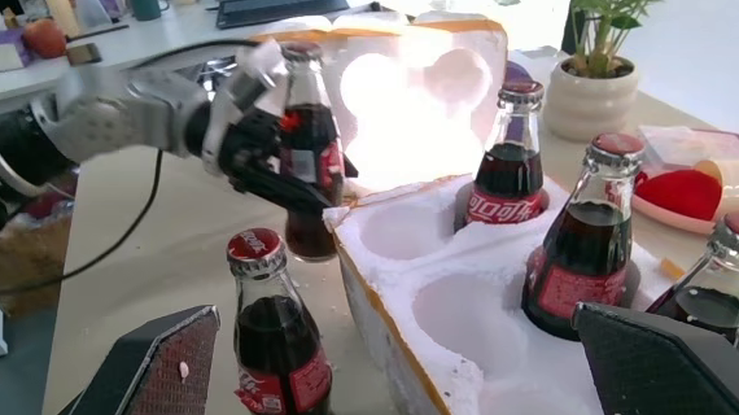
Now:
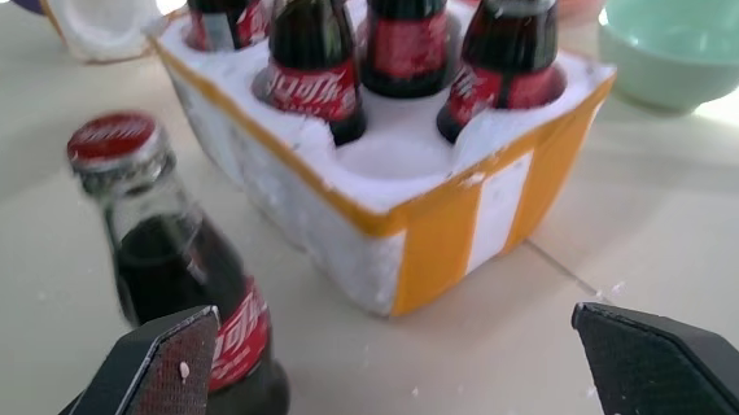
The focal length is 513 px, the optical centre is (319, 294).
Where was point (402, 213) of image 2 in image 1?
out of view
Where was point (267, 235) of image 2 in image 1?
out of view
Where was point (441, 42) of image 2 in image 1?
[616, 293]
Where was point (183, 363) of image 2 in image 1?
on the gripper
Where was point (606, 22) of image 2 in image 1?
out of view
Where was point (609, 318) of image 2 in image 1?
on the gripper
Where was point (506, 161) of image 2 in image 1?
out of view
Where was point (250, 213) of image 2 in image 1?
[386, 399]
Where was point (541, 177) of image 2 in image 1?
out of view
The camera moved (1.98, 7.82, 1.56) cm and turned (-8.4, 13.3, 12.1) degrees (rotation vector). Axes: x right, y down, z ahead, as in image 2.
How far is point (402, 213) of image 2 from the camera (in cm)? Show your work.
Match in image 1: out of view, so can't triangulate
Estimated depth ≈ 22.6 cm
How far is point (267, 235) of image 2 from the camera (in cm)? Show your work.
Match in image 1: out of view, so can't triangulate
Estimated depth ≈ 35.8 cm
